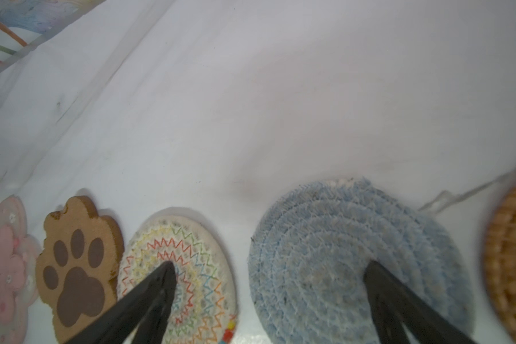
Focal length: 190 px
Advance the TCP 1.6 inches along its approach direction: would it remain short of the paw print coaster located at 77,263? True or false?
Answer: true
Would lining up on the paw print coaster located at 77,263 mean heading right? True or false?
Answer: false
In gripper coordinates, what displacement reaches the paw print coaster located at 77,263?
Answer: 6.6 inches left; 2.6 inches down; 2.2 inches forward
